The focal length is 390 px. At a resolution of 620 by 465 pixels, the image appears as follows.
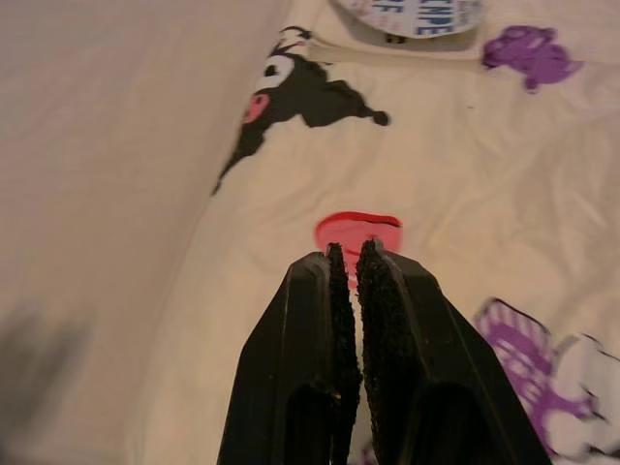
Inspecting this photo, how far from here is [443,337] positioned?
0.217 ft

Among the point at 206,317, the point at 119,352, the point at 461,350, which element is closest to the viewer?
the point at 461,350

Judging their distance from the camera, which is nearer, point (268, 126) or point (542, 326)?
point (542, 326)

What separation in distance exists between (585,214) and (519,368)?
0.134m

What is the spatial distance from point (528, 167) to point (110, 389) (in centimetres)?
37.7

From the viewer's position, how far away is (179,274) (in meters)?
0.335

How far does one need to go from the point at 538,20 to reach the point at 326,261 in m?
0.473

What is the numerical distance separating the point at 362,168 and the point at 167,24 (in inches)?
16.24

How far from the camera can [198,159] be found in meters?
0.412

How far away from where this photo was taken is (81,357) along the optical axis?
32.3 cm

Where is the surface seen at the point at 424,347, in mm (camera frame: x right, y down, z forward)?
(19, 19, 64)

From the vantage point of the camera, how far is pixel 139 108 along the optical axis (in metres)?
0.470

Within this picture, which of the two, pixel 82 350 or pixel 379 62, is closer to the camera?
pixel 82 350

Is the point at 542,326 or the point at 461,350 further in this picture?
the point at 542,326

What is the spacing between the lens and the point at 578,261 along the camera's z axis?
0.268m

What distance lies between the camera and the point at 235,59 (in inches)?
19.30

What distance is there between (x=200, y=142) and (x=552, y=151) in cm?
33.7

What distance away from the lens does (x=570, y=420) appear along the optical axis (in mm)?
220

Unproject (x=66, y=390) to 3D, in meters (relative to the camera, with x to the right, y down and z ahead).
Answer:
(-0.192, 0.127, 0.311)

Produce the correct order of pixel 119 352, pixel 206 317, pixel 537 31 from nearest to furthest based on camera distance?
pixel 206 317 → pixel 119 352 → pixel 537 31

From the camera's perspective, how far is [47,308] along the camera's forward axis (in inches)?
13.76

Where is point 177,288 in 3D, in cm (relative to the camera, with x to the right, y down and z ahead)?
(-10.8, 4.7, 32.3)

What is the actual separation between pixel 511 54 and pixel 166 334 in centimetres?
41.7
